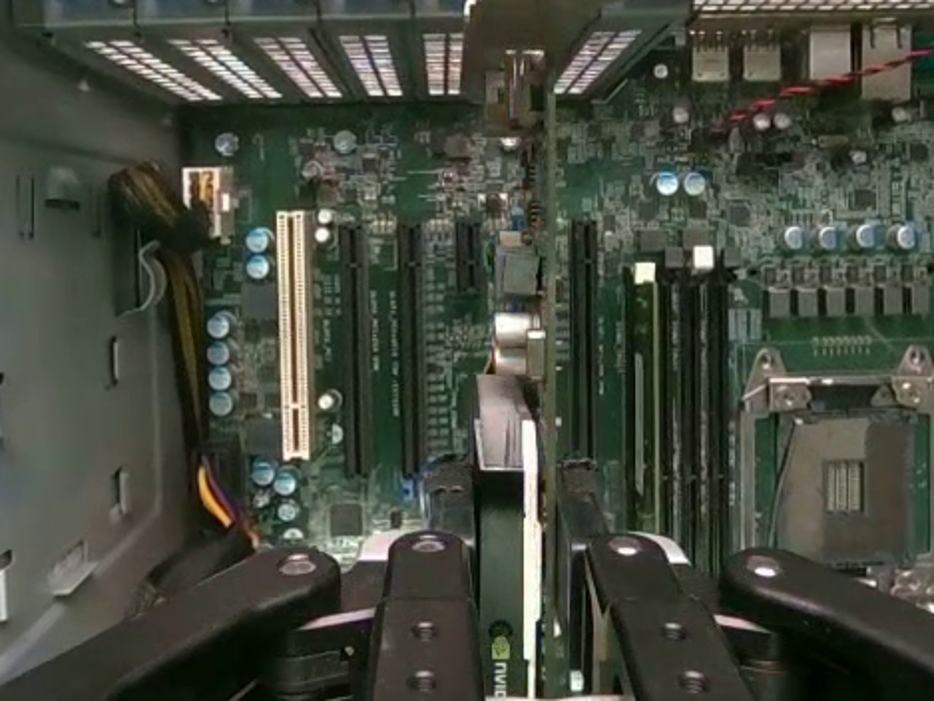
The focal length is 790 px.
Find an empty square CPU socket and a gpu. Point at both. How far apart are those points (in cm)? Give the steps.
Empty square CPU socket: at (847, 476), depth ≈ 28.7 cm
Gpu: at (508, 427), depth ≈ 14.5 cm
Difference across the image ≈ 14.2 cm
Depth difference = 28.7 - 14.5 = 14.2 cm
Straight-line distance = √(difference across the image² + depth difference²) = √(14.2² + 14.2²) = 20.1 cm
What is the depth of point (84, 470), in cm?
20.5
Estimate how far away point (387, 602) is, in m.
0.091
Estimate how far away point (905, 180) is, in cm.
28.6
